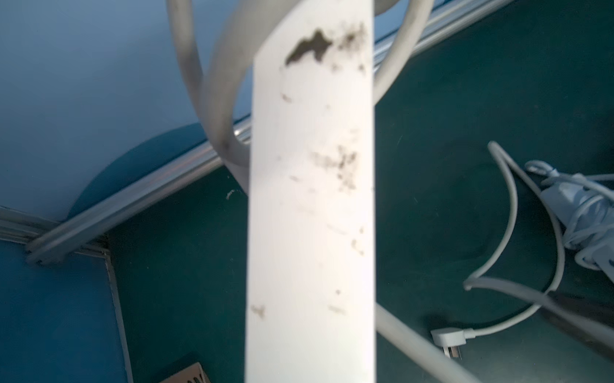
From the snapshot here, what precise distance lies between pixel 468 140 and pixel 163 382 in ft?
1.967

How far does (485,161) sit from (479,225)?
0.329 feet

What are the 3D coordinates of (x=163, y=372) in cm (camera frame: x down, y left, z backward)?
(26.8, 22.7, -37.2)

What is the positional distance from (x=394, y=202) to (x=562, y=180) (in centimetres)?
21.6

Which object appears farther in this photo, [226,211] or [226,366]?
[226,211]

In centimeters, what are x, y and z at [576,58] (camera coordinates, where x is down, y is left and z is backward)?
(-20.7, -45.0, -42.7)

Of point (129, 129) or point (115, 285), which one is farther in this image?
point (115, 285)

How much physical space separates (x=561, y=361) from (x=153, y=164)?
634 mm

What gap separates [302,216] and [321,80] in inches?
1.13

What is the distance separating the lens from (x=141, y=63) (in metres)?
0.302

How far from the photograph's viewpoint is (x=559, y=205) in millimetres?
331

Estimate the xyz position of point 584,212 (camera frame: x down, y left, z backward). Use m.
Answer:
(0.025, -0.358, -0.312)

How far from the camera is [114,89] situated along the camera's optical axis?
0.308 metres

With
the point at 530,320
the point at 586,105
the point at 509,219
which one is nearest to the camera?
the point at 530,320

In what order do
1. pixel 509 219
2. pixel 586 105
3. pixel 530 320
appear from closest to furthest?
pixel 530 320 < pixel 509 219 < pixel 586 105

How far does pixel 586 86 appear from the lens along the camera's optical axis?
407mm

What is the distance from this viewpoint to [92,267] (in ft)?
1.470

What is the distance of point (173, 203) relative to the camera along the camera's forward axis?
1.543ft

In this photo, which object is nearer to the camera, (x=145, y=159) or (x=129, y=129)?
(x=129, y=129)

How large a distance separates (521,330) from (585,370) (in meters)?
0.076

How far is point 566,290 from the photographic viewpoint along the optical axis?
0.317 metres

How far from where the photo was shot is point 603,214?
30.0cm

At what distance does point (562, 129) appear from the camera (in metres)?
0.391
